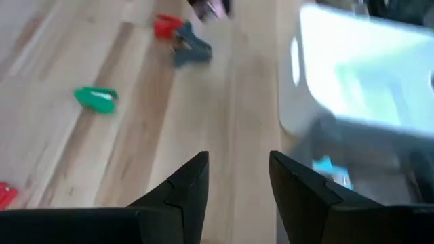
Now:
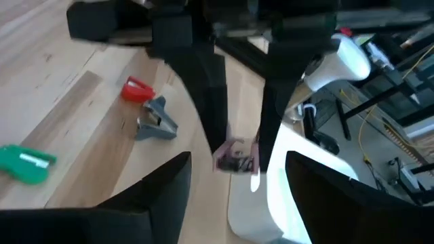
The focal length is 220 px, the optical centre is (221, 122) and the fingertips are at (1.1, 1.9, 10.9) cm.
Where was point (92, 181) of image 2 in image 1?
[148, 107]
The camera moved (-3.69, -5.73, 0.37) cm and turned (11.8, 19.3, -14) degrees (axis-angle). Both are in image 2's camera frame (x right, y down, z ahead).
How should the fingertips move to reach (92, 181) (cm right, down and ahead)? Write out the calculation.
Match in image 1: (148, 107)
Lens distortion: small
With the camera's turn undone = (148, 107) rotated by (-11.8, -19.3, 14) degrees = (54, 123)
Shift in y = 123 − 181 = -58 px
Pixels from centre = 123 − 122 = 1 px
Depth = (focal length × move down − pixels from centre × move ahead) ÷ shift = (220 × (-5.73) − 1 × 0.37) ÷ (-58) = (-1260.6 − 0.37) ÷ (-58) = -1260.97 ÷ (-58) = 21.7 cm
Right of the camera ≈ -12.9 cm
Down from the camera ≈ 5.9 cm
Offset = (right, down, depth) − fingertips = (-12.9, 5.9, 21.7) − (1.1, 1.9, 10.9) = (-14.0, 4.0, 10.8) cm
Would closing now pinch that exact spot? no
